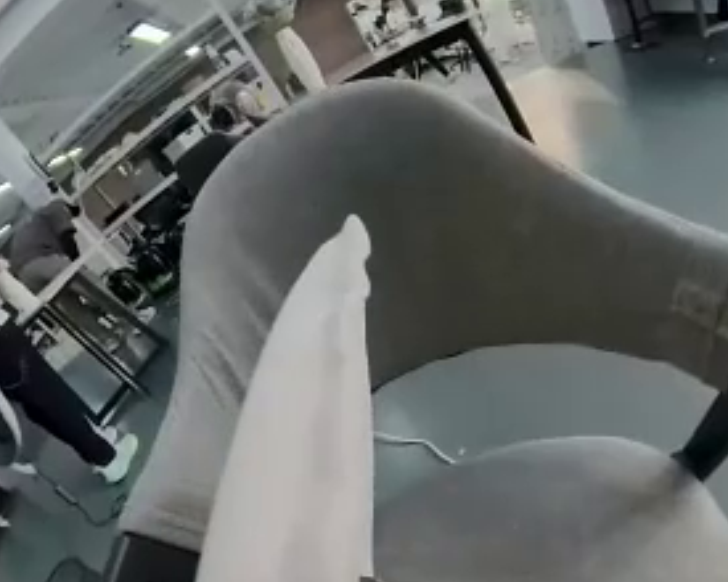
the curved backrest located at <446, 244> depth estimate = 0.333 m.
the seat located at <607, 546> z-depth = 0.245 m.
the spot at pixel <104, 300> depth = 2.173 m.
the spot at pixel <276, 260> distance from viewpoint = 0.358 m.
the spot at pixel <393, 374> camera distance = 0.396 m.
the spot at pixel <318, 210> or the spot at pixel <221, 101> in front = The spot at pixel <318, 210>.
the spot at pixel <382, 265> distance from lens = 0.356 m.
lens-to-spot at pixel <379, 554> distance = 0.322 m.
